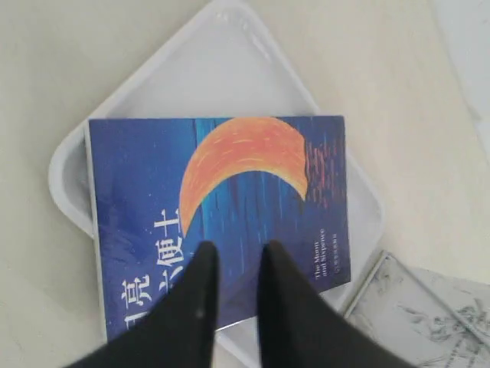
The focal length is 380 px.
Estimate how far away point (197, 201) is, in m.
0.248
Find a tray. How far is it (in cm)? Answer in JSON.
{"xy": [225, 55], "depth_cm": 28.8}
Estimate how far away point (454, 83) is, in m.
0.461
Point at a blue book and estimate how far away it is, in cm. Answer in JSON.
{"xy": [239, 183], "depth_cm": 26.6}
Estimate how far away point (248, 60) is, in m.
0.299
